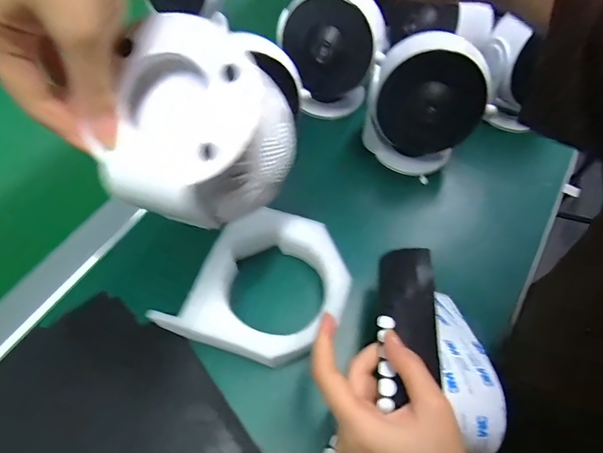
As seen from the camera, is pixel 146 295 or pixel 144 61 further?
pixel 146 295

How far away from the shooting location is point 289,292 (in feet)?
1.187

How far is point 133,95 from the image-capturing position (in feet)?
0.639

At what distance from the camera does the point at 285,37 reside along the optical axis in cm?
41.1

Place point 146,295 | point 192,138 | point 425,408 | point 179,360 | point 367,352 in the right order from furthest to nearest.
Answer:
point 146,295 > point 179,360 > point 367,352 > point 425,408 > point 192,138

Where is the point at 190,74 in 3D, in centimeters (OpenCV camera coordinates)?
(-5.4, -7.4, 19.2)

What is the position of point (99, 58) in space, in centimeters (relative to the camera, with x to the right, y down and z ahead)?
(-8.6, -7.1, 16.7)

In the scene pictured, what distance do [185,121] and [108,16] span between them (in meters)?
0.051

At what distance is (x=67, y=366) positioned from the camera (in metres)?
0.318

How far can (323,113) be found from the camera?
1.503 feet

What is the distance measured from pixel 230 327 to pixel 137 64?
0.189 meters

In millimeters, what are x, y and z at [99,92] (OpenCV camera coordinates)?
(-90, -60, 175)

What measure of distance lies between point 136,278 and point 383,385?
9.32 inches

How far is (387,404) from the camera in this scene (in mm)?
230

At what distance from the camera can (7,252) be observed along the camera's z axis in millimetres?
474

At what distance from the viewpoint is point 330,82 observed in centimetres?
41.2

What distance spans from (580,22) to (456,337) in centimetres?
20.2

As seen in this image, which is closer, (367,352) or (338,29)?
(367,352)

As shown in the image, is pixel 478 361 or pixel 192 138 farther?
pixel 478 361

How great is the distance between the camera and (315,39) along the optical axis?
387 mm

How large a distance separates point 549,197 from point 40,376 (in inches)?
20.18

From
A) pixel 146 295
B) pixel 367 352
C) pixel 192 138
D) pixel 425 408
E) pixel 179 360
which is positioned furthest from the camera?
pixel 146 295

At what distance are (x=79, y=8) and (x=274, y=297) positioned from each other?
26.6cm
